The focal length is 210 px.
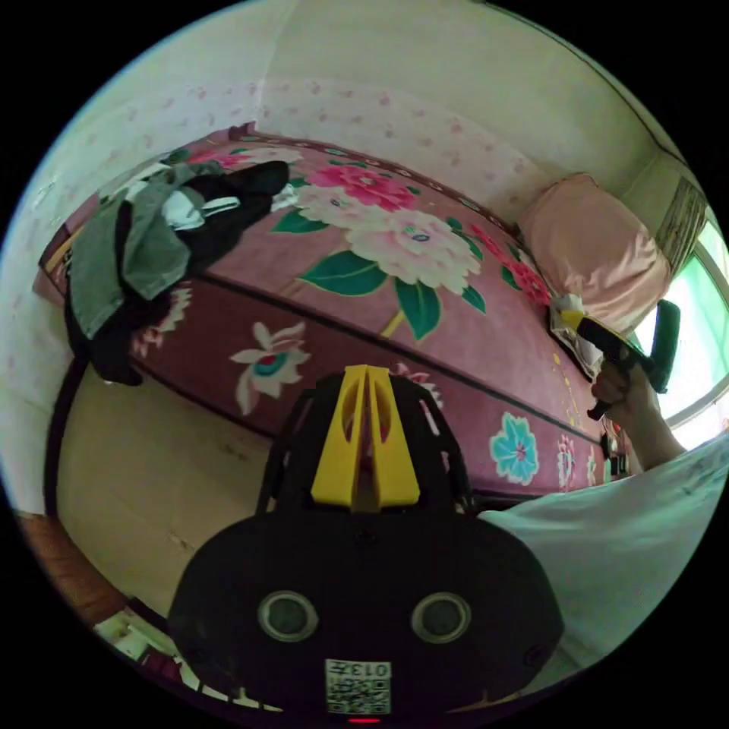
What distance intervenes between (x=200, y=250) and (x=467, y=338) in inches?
35.50

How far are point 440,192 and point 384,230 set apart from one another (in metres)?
1.24

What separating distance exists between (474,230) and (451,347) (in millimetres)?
1190

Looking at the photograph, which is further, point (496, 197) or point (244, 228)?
point (496, 197)

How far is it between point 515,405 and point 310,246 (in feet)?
2.88

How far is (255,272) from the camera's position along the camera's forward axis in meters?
0.52

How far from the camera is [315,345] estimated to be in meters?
0.48

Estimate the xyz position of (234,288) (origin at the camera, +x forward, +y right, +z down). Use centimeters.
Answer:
(47.4, -35.1, -21.4)

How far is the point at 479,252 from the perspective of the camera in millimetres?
1047

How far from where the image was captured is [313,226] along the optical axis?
0.68 m

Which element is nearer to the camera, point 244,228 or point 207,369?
point 207,369

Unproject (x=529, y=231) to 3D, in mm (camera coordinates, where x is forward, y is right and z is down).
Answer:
(1409, 1527, -1314)

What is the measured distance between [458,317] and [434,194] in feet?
4.65

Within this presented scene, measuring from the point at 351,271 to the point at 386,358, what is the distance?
1.031 feet

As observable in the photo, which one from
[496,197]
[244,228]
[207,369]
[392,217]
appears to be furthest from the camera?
[496,197]

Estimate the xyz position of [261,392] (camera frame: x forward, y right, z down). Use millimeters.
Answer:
(402, -216, 45)

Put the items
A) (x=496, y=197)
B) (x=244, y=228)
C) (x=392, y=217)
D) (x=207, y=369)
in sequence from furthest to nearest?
(x=496, y=197), (x=392, y=217), (x=244, y=228), (x=207, y=369)

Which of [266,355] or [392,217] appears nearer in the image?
[266,355]

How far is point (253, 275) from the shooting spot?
0.51 metres

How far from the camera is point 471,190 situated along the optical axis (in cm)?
151.9

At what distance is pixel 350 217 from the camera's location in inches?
30.87

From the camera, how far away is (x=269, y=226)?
0.62 meters

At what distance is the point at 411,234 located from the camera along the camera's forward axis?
34.24 inches
